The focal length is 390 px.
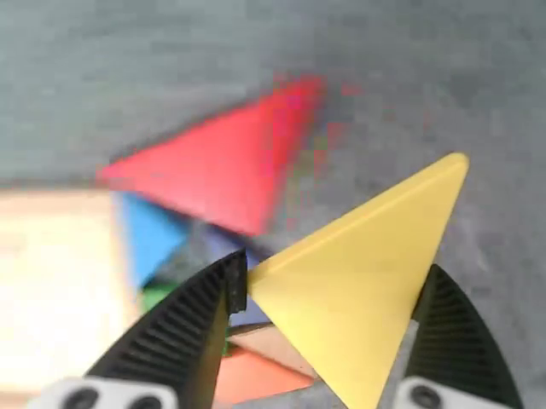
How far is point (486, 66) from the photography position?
0.464 ft

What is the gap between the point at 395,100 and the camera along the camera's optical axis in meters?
0.148

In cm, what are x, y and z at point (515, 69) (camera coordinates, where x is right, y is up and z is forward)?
(8.9, 4.7, 14.1)

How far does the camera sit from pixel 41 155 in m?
0.167

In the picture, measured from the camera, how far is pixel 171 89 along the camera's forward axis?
0.154m

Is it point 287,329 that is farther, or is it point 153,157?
point 153,157

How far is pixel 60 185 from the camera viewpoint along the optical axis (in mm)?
167

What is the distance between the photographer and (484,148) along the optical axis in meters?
0.151

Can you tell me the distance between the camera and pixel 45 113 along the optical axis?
16.1 centimetres

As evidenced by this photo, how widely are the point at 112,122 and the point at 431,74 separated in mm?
126

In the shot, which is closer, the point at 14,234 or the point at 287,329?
the point at 287,329

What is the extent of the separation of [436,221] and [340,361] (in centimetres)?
5.7

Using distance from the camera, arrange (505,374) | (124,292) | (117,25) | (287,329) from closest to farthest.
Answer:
(505,374), (287,329), (117,25), (124,292)

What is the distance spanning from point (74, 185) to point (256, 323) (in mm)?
101

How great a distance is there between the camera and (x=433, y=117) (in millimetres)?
149

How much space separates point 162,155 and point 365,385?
4.42 inches

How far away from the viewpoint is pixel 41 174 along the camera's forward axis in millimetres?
170

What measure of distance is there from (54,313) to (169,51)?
0.132m

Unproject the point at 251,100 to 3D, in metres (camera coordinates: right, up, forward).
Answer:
(-0.007, 0.039, 0.153)

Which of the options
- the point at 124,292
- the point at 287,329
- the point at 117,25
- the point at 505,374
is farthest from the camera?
the point at 124,292

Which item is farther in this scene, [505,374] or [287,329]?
[287,329]

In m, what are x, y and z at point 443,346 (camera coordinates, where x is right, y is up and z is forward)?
(0.040, -0.033, 0.089)

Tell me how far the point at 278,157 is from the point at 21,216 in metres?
0.113
